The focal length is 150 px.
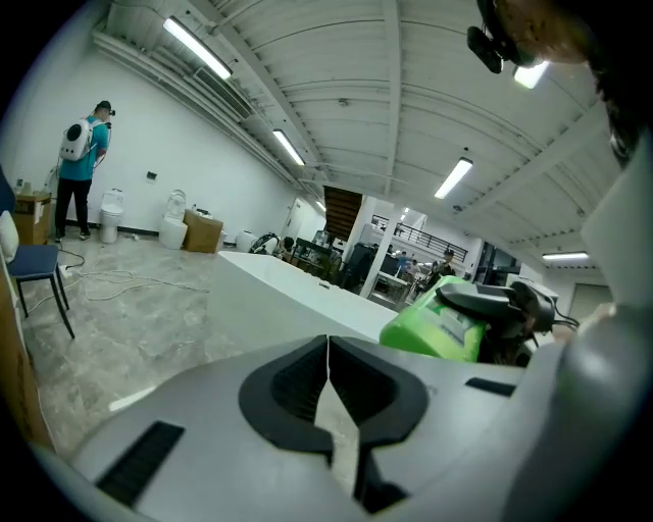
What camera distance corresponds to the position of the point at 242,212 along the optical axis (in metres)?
3.899

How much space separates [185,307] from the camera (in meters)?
1.047

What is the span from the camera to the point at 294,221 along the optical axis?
6362 mm

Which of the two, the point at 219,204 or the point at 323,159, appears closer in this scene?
the point at 219,204

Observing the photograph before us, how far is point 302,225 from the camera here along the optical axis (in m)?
7.061

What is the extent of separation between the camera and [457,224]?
10.956 feet

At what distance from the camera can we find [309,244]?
3.929 meters

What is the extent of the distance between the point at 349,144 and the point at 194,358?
3.743 metres

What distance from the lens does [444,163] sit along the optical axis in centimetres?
201.9

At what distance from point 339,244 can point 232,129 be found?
430.5 cm

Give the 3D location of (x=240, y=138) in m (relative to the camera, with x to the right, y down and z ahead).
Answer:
(-1.979, -2.825, 2.773)

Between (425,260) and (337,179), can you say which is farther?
(425,260)

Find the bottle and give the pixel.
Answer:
(438,324)

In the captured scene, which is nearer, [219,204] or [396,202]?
[219,204]

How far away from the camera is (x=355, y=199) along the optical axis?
467.9cm

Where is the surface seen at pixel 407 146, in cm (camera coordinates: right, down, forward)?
(139.1, -191.2, 208.2)

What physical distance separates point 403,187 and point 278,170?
3719 millimetres

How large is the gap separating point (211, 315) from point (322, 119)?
3.255 m
